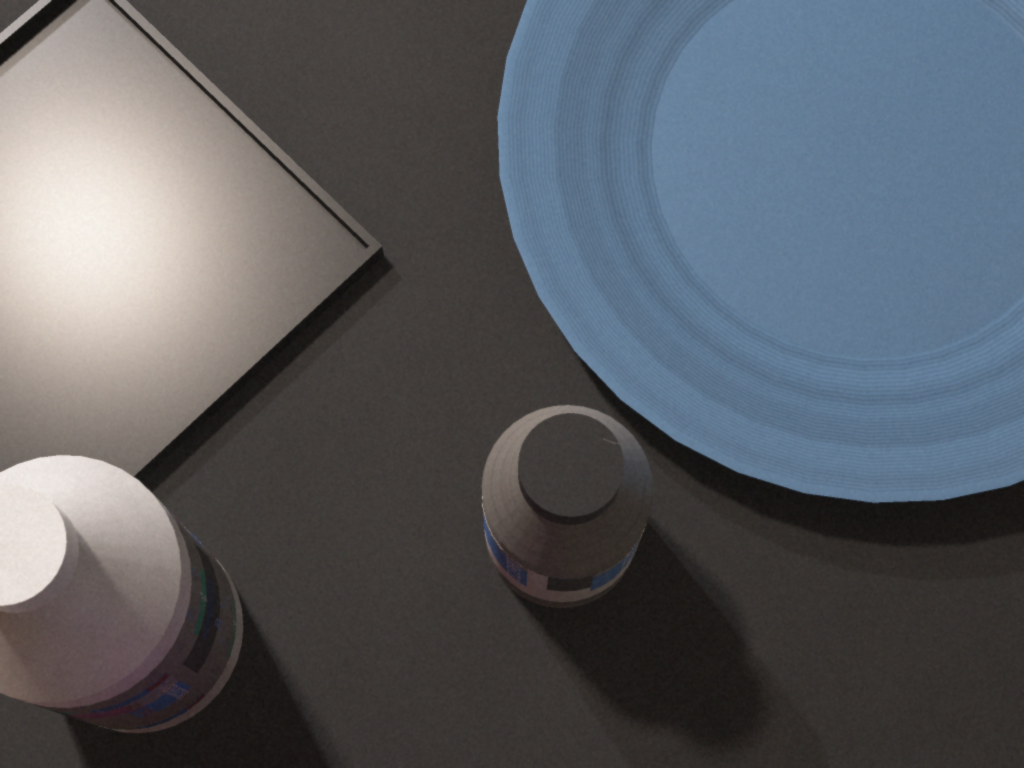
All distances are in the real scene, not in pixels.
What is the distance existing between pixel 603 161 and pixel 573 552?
17.0 cm

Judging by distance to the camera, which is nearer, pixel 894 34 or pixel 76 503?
pixel 76 503

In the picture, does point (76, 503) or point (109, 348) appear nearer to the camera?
point (76, 503)

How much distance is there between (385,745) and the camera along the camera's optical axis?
0.575 meters

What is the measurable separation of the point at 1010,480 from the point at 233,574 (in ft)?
0.859

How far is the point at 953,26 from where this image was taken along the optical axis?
639 mm

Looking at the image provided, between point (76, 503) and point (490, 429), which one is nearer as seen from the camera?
point (76, 503)

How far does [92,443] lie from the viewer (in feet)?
1.964

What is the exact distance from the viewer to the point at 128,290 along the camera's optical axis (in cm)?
61.3

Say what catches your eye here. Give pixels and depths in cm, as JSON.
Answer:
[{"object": "bottle", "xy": [565, 504], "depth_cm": 48.8}]

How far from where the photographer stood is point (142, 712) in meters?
0.525

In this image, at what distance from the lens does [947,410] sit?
1.945ft

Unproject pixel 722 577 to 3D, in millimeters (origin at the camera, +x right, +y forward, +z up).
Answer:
(71, 590, -66)

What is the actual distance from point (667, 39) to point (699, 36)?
0.012 metres

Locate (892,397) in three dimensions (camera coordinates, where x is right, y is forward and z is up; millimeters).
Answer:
(131, 597, -5)

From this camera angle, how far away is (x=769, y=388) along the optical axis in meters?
0.596

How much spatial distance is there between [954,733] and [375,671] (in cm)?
19.3

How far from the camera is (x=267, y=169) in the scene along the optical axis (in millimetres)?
626
